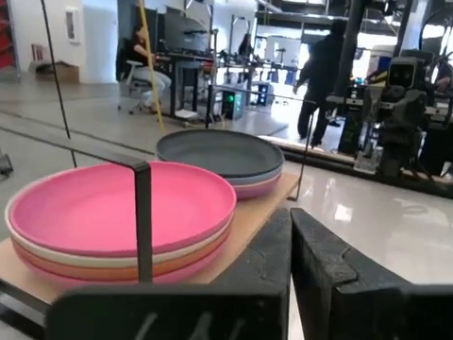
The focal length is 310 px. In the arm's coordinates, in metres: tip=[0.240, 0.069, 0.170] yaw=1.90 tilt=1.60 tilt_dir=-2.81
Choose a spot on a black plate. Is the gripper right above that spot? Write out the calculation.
Black plate: pixel (228, 152)
Going straight down, the gripper lands: below the image
Error right in the image: about -0.060 m
Error up in the image: about 0.396 m
Image right, in the arm's axes = (cos(yaw), sin(yaw)) = (cos(1.90), sin(1.90)) = (-0.323, 0.946)
Image up, in the arm's axes = (-sin(yaw), cos(yaw)) = (-0.946, -0.323)
Move = error right * image right + error up * image up = -0.060 * (-0.323, 0.946) + 0.396 * (-0.946, -0.323) = (-0.355, -0.185) m
Goal = tip + move = (0.240, 0.069) + (-0.355, -0.185) = (-0.115, -0.116) m
Length of the move = sqrt((-0.355)^2 + (-0.185)^2) = 0.400 m
Lined up (within 0.02 m)? 0.400 >= 0.02, so no
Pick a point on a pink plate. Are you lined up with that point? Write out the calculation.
Pink plate: pixel (69, 212)
Going straight down, the gripper lands: below the image
Error right in the image: about -0.175 m
Error up in the image: about 0.146 m
Image right, in the arm's axes = (cos(yaw), sin(yaw)) = (cos(1.90), sin(1.90)) = (-0.323, 0.946)
Image up, in the arm's axes = (-sin(yaw), cos(yaw)) = (-0.946, -0.323)
Move = error right * image right + error up * image up = -0.175 * (-0.323, 0.946) + 0.146 * (-0.946, -0.323) = (-0.082, -0.213) m
Goal = tip + move = (0.240, 0.069) + (-0.082, -0.213) = (0.158, -0.144) m
Length of the move = sqrt((-0.082)^2 + (-0.213)^2) = 0.228 m
Lined up (within 0.02 m)? 0.228 >= 0.02, so no
